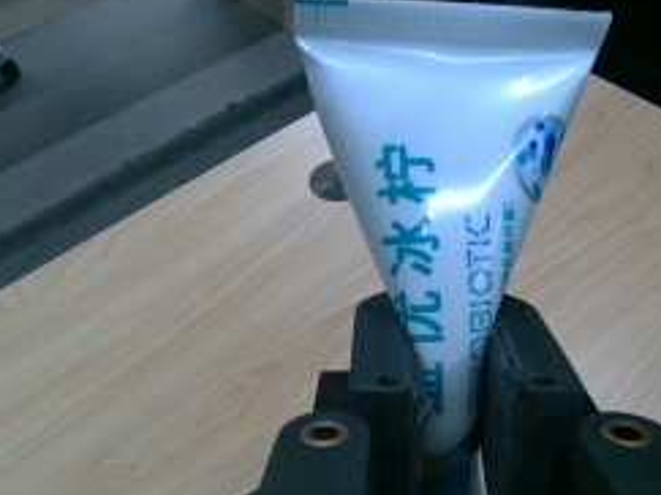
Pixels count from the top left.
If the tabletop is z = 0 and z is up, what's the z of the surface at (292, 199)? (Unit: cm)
It's 0.0 centimetres up.
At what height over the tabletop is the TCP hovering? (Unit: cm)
I'd estimate 22.4 centimetres.
